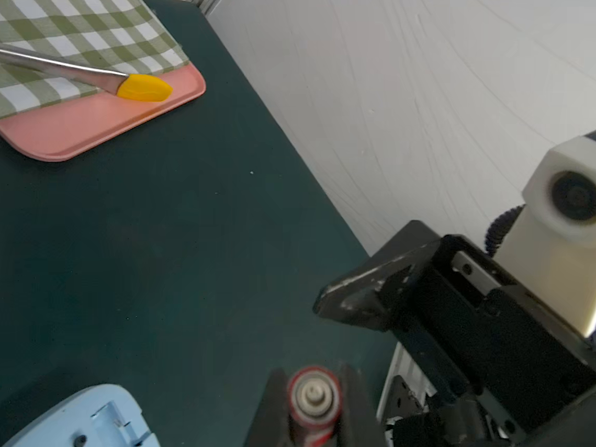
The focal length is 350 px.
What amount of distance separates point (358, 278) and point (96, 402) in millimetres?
208

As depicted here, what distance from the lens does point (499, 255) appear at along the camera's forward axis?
0.605 ft

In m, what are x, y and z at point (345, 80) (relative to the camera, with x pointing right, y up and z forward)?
(0.091, 0.259, 0.655)

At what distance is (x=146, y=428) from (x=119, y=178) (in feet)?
0.764

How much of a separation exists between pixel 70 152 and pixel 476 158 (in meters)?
0.596

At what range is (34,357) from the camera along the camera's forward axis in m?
0.271

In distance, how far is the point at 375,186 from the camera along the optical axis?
0.702 m

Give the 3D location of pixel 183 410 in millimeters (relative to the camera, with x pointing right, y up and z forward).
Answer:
(-101, -153, 329)

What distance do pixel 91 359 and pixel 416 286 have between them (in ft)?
0.848

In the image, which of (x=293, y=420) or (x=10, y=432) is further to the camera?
(x=10, y=432)

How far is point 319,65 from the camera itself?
666 millimetres

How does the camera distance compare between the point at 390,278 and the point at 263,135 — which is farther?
the point at 263,135

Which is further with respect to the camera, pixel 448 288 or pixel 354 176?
pixel 354 176

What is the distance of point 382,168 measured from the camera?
68.2 centimetres

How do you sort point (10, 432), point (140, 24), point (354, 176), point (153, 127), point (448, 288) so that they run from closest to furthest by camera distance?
point (448, 288) → point (10, 432) → point (153, 127) → point (140, 24) → point (354, 176)

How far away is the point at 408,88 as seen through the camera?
2.008 ft

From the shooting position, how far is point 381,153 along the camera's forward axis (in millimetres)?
673

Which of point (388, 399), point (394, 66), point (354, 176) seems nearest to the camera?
point (388, 399)

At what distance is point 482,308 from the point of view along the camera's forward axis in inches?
7.04

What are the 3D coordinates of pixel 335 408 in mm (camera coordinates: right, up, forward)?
(8, -37, 78)

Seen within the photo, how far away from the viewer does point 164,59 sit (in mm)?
501

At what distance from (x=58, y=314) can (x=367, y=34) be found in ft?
1.951

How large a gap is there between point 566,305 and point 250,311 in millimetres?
336
